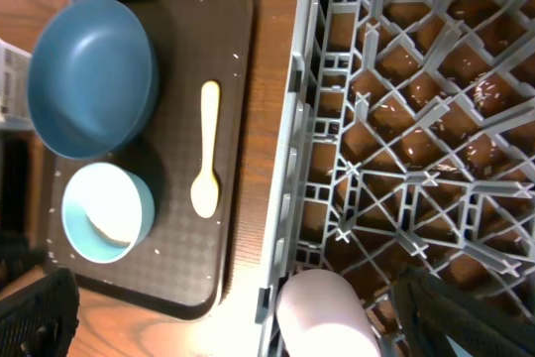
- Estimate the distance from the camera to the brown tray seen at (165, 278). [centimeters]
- Roughly 40.2 cm.
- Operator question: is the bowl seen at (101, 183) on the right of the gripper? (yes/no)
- No.
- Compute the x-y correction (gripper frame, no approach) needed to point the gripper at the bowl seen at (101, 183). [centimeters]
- Left by 16.7 cm, then down by 10.8 cm.
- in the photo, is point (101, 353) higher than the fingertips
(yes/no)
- No.
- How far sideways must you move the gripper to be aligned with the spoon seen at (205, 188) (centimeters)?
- Left by 3.0 cm.
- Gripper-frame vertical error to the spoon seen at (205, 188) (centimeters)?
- Down by 9.8 cm.
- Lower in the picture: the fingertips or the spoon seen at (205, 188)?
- The fingertips.
